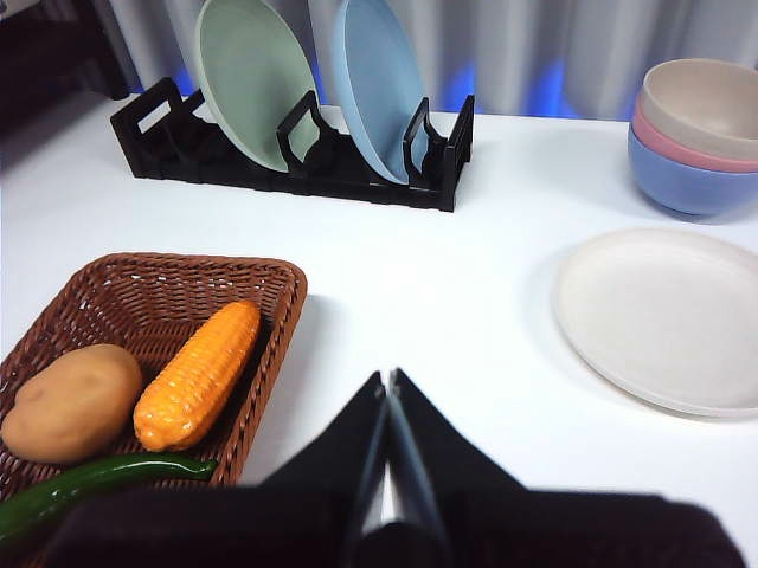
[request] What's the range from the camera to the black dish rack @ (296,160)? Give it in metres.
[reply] I'd say 0.612 metres.
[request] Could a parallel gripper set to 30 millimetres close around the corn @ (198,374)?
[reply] no
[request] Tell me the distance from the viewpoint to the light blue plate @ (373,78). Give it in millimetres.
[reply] Looks like 585 millimetres.
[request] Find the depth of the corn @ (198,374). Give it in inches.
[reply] It's roughly 14.1 inches from the lens.
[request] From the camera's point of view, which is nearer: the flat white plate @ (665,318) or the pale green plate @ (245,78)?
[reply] the flat white plate
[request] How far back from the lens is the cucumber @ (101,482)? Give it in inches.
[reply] Maybe 12.9 inches.
